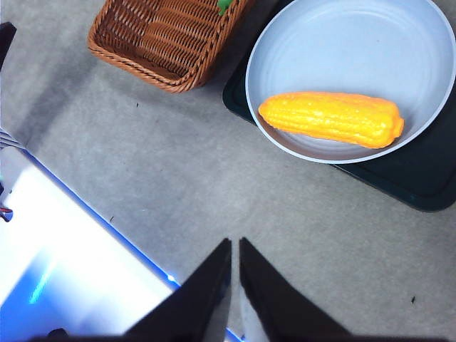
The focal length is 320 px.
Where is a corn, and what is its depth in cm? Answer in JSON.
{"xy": [363, 120], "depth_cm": 28.0}
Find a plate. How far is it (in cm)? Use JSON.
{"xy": [387, 49], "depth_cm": 33.1}
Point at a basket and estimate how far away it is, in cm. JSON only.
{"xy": [168, 42], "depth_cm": 43.8}
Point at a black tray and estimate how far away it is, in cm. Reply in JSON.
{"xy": [417, 174], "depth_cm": 29.7}
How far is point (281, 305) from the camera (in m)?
0.07
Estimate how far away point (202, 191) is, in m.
0.38
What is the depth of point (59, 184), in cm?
46.4
